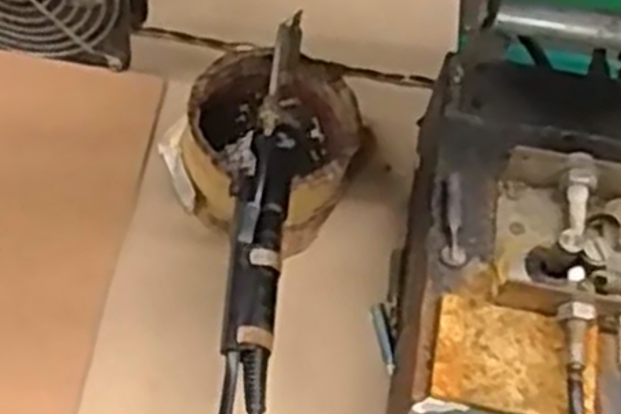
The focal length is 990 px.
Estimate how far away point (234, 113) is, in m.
0.455
